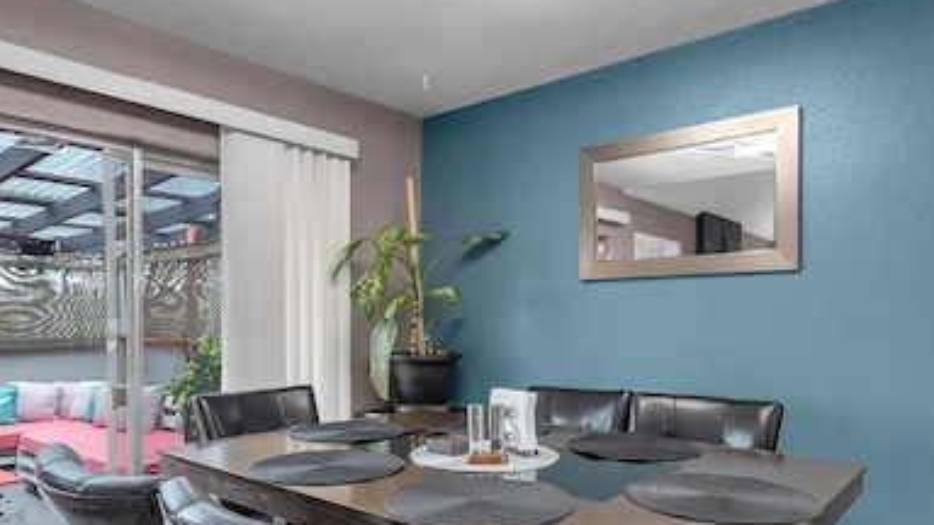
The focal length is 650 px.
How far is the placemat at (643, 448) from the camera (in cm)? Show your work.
Opposite edges: (568, 442), (700, 454)
True size ≈ 38.7 cm
Apparent size = √((700 − 568)² + (454 − 442)²) = 133 px
Distance from the camera = focal length × true size / apparent size = 650 × 38.7 / 133 = 189.1 cm
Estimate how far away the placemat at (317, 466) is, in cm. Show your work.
Opposite edges: (249, 472), (405, 463)
True size ≈ 39.3 cm
Apparent size = √((405 − 249)² + (472 − 463)²) = 156 px
Distance from the camera = focal length × true size / apparent size = 650 × 39.3 / 156 = 163.7 cm
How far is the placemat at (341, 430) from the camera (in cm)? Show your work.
Opposite edges: (292, 439), (404, 426)
True size ≈ 37.1 cm
Apparent size = √((404 − 292)² + (439 − 426)²) = 113 px
Distance from the camera = focal length × true size / apparent size = 650 × 37.1 / 113 = 213.4 cm
